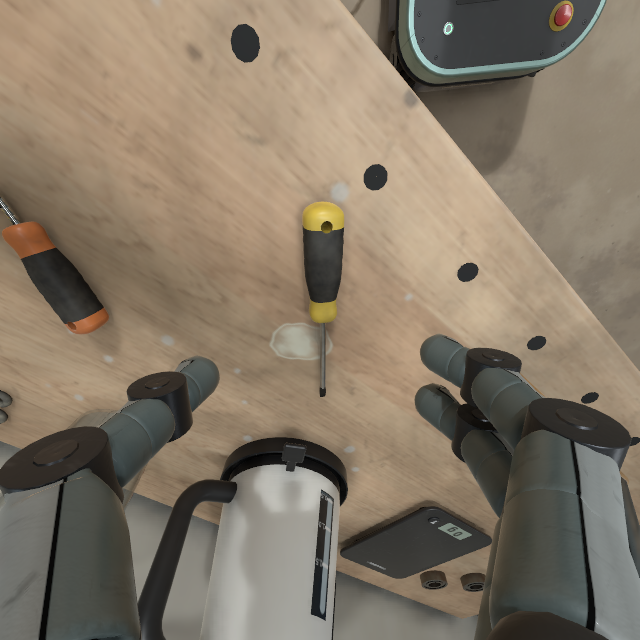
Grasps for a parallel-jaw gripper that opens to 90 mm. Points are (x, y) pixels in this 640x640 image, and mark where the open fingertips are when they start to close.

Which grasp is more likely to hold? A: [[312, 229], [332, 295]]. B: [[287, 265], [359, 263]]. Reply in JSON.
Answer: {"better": "B", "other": "too_narrow"}

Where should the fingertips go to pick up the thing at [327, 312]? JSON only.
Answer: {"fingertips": [[292, 263], [353, 264]]}

